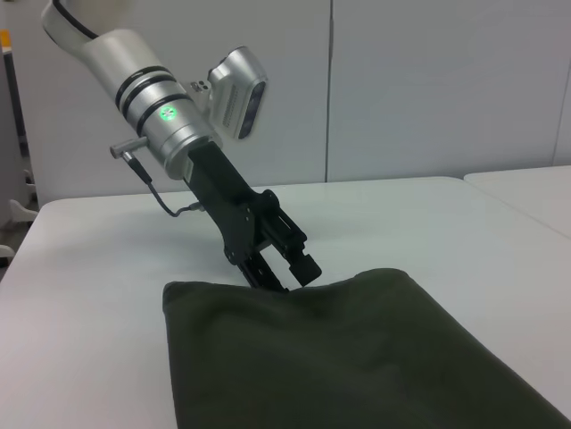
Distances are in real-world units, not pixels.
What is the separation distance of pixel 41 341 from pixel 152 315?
0.084 meters

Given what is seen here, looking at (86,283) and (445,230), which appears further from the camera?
(445,230)

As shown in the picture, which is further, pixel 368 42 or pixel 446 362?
pixel 368 42

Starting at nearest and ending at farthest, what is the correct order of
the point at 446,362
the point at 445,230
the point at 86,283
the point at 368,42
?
the point at 446,362 → the point at 86,283 → the point at 445,230 → the point at 368,42

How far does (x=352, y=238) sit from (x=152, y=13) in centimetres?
36.9

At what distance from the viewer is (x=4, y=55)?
2.952 m

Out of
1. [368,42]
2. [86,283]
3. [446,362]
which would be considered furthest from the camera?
[368,42]

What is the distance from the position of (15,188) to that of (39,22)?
238.8 centimetres

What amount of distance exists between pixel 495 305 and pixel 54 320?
1.220 feet

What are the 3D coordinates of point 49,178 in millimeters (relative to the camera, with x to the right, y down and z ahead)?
(-315, -49, 712)

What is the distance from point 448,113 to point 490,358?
1.679 feet

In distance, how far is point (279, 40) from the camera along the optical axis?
72.1 centimetres

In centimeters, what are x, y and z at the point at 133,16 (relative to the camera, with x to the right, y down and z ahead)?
(-19.2, -24.2, 66.4)

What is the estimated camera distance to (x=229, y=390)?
351 mm

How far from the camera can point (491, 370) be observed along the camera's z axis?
372mm

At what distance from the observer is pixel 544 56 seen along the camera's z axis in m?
0.817

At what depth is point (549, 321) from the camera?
44.7 centimetres

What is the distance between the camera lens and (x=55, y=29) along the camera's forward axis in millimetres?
467

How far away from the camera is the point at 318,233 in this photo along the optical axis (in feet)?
2.040

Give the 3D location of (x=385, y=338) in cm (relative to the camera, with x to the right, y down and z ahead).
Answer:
(7.2, 9.2, 40.9)

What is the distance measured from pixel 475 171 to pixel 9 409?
2.384ft

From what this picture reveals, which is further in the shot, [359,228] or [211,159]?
[359,228]

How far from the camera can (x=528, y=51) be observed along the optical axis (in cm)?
80.8
